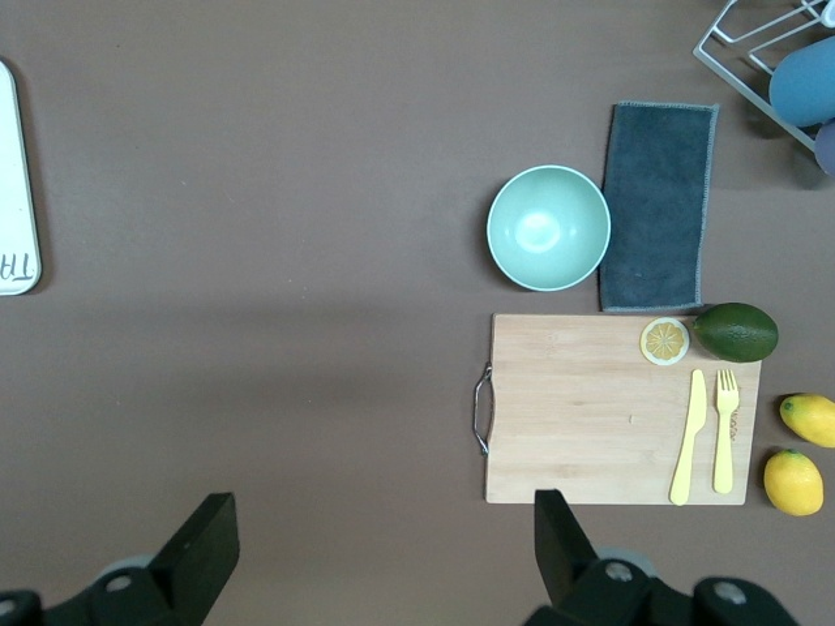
Operator: 4 in: is the mint green bowl at pixel (549, 224) wider than that?
A. No
B. Yes
Robot: B. Yes
Operator: how wide the lemon slice at pixel (666, 338) is?
A. 2.3 in
B. 1.2 in
C. 0.6 in
D. 4.5 in
Robot: A. 2.3 in
Operator: What's the distance from my viewpoint to the yellow knife at pixel (697, 414)?
A. 24.1 in
B. 14.9 in
Robot: A. 24.1 in
